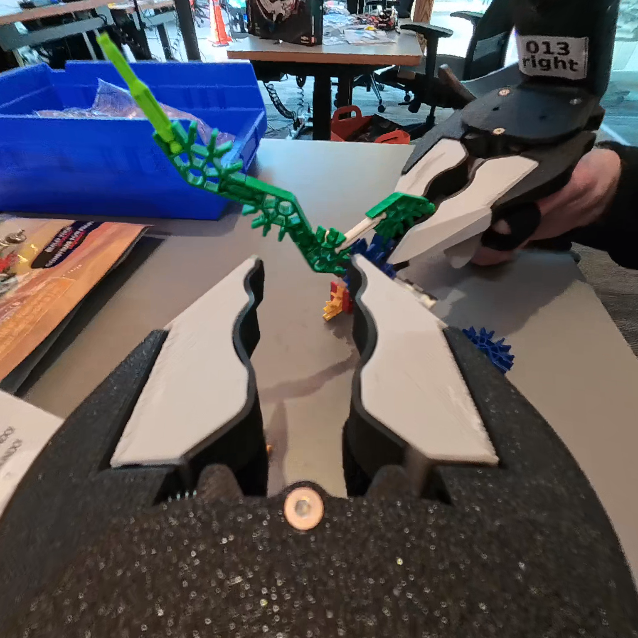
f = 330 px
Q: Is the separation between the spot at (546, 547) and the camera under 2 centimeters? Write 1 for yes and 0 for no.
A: 0
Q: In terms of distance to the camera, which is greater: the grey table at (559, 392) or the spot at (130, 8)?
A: the spot at (130, 8)
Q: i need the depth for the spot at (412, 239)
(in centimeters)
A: 19 centimeters
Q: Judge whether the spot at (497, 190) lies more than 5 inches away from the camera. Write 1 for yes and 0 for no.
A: 1
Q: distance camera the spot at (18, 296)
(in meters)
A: 0.24 meters
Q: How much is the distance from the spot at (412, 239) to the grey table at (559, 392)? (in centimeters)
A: 14 centimeters
